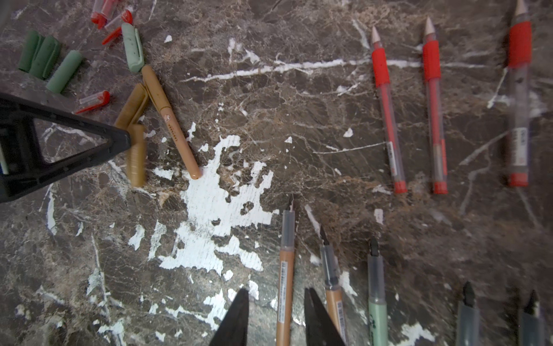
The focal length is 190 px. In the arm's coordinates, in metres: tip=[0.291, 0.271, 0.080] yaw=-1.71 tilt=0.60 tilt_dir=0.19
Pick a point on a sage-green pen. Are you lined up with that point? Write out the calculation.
Sage-green pen: at (377, 294)
Where the gripper would land if it went straight down: (292, 248)
Gap right in the picture ~ 0.062 m
Gap up in the picture ~ -0.027 m
Picture right, in the arm's axes = (cos(yaw), sin(yaw)) = (cos(-1.71), sin(-1.71)) = (-0.139, -0.990)
Picture up, in the arm's axes = (-sin(yaw), cos(yaw)) = (0.990, -0.139)
Move = gap right * picture right + gap up * picture up = 0.062 * (-0.139, -0.990) + (-0.027) * (0.990, -0.139) = (-0.035, -0.058) m
New position = tip + move = (0.291, 0.271) + (-0.035, -0.058) = (0.256, 0.213) m
Distance to move = sqrt((-0.035)**2 + (-0.058)**2) = 0.068 m
Lined up (within 0.02 m)? 0.068 >= 0.02, so no
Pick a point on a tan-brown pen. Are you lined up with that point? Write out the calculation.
Tan-brown pen: at (289, 215)
Where the gripper would land if it went straight down: (292, 248)
Gap right in the picture ~ -0.003 m
Gap up in the picture ~ 0.025 m
Picture right, in the arm's axes = (cos(yaw), sin(yaw)) = (cos(-1.71), sin(-1.71)) = (-0.139, -0.990)
Picture up, in the arm's axes = (-sin(yaw), cos(yaw)) = (0.990, -0.139)
Move = gap right * picture right + gap up * picture up = -0.003 * (-0.139, -0.990) + 0.025 * (0.990, -0.139) = (0.025, -0.001) m
New position = tip + move = (0.291, 0.271) + (0.025, -0.001) = (0.316, 0.270) m
Distance to move = sqrt(0.025**2 + (-0.001)**2) = 0.025 m
Lined up (within 0.02 m)? 0.025 >= 0.02, so no
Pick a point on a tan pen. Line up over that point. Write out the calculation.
Tan pen: at (154, 89)
Where the gripper would land if it went straight down: (292, 248)
Gap right in the picture ~ -0.149 m
Gap up in the picture ~ 0.146 m
Picture right, in the arm's axes = (cos(yaw), sin(yaw)) = (cos(-1.71), sin(-1.71)) = (-0.139, -0.990)
Picture up, in the arm's axes = (-sin(yaw), cos(yaw)) = (0.990, -0.139)
Move = gap right * picture right + gap up * picture up = -0.149 * (-0.139, -0.990) + 0.146 * (0.990, -0.139) = (0.165, 0.127) m
New position = tip + move = (0.291, 0.271) + (0.165, 0.127) = (0.456, 0.398) m
Distance to move = sqrt(0.165**2 + 0.127**2) = 0.208 m
Lined up already (within 0.02 m)? 0.208 >= 0.02, so no
